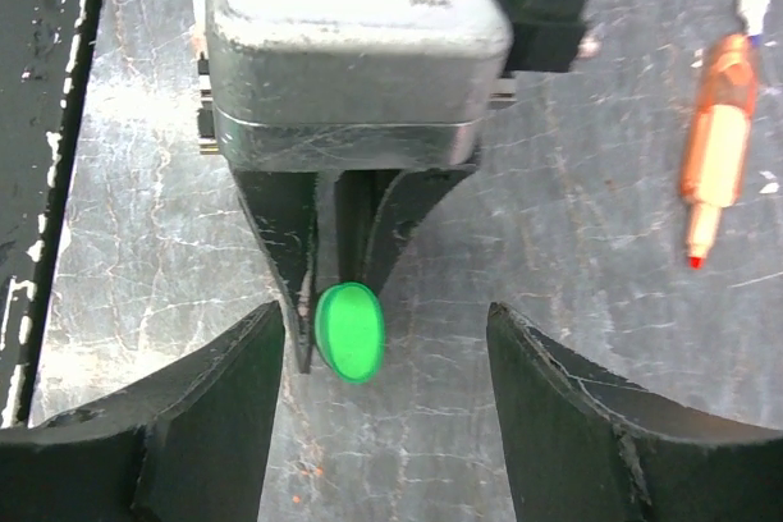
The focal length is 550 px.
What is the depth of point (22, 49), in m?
0.242
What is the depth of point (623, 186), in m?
0.268
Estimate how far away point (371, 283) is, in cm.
18.9
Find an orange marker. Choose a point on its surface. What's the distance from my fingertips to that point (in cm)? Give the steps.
Where the fingertips would meet: at (385, 313), depth ~ 15.0 cm
Orange marker: at (711, 173), depth ~ 25.9 cm
Forward = object depth - fingertip depth = 25.9 - 15.0 = 10.9 cm
Right of the fingertips ~ 15.3 cm
Down from the fingertips ~ -5.4 cm
Distance = sqrt(forward**2 + right**2 + down**2) = sqrt(10.9**2 + 15.3**2 + (-5.4)**2) = 19.5 cm
